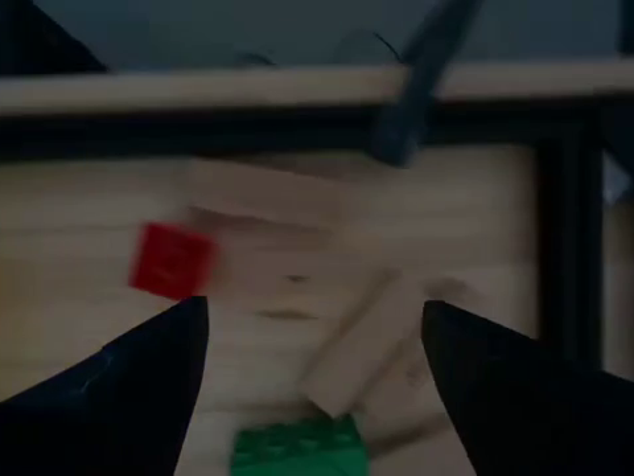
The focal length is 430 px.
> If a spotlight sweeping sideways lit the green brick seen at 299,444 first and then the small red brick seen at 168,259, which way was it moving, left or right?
Left
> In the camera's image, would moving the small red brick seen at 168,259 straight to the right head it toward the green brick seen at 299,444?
Yes
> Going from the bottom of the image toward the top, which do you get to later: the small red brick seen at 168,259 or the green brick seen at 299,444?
The small red brick
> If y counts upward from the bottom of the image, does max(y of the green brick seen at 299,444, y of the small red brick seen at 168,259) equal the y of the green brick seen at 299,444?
No
